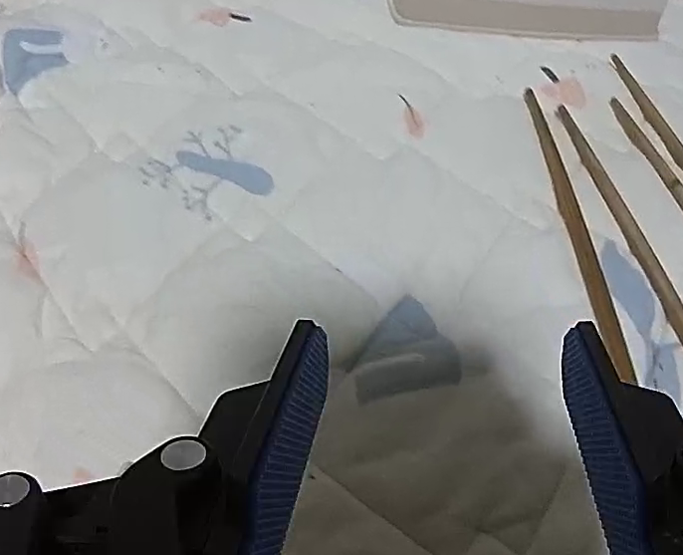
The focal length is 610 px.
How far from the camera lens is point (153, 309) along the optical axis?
218 millimetres

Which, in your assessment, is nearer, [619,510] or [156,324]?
[619,510]

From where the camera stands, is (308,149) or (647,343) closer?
(647,343)

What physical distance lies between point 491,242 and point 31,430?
189mm

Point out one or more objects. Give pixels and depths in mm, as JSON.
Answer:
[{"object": "chopsticks", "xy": [649, 235], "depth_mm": 246}]

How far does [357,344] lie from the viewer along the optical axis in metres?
0.213

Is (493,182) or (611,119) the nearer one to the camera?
(493,182)

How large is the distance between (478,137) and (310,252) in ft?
0.356

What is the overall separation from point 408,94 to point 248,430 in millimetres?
247

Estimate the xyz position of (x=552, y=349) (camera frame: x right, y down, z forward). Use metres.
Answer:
(0.075, 0.027, 0.213)

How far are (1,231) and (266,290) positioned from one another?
0.120 meters

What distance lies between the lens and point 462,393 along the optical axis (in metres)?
0.202

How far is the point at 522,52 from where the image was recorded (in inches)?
13.21

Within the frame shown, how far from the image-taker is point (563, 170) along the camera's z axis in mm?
268

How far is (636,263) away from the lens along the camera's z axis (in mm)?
236

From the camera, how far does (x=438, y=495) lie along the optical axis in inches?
7.06

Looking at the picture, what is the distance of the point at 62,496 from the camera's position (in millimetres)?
83

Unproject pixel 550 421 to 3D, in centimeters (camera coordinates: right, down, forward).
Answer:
(6.8, 5.0, 19.5)
